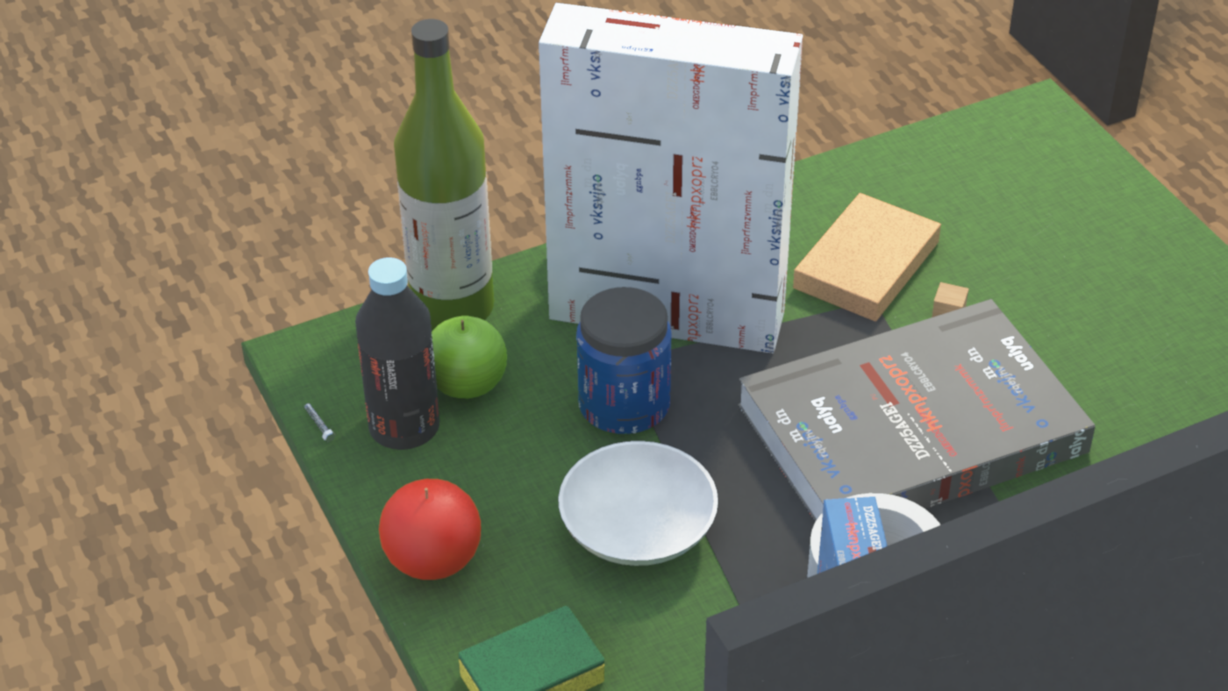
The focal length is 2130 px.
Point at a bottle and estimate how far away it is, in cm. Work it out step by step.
Pixel: (396, 359)
Endpoints: (360, 357), (432, 349)
Span in pixels = sqrt((432 - 360)^2 + (357 - 349)^2) = 72 px
Actual span: about 5.9 cm
Distance from the camera = focal length * actual span / span in pixels = 2130 * 5.9 / 72 = 174.5 cm
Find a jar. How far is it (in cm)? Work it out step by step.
Pixel: (624, 360)
Endpoints: (624, 287), (624, 433)
Span in pixels = 433 - 287 = 146 px
Actual span: about 12.4 cm
Distance from the camera = focal length * actual span / span in pixels = 2130 * 12.4 / 146 = 180.9 cm
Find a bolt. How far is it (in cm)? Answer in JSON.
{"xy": [320, 423], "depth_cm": 181.0}
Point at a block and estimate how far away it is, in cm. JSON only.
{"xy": [949, 299], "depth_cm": 188.9}
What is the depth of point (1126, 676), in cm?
108.7
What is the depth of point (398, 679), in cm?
269.2
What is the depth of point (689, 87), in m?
1.695
